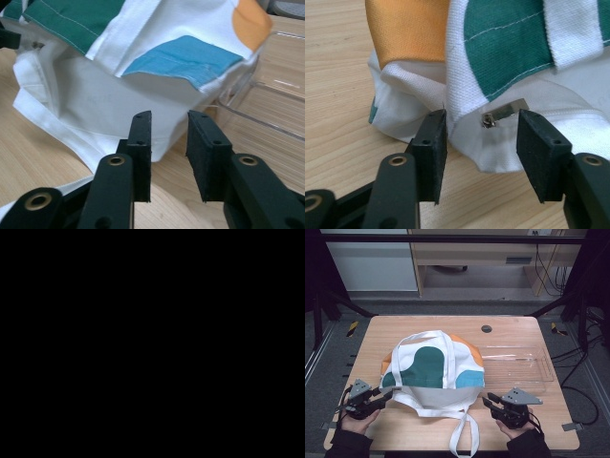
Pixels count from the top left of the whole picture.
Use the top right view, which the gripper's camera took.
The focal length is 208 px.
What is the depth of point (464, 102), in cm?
8.6
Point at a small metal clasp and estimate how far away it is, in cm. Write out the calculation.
Pixel: (502, 114)
Edges: (482, 123), (526, 102)
Size in pixels = √((526 - 482)² + (123 - 102)²) = 49 px
Real size ≈ 3.2 cm
Distance from the camera = focal length · real size / size in pixels = 208 · 3.2 / 49 = 13.6 cm
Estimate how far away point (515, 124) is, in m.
0.125
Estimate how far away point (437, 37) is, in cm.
12.7
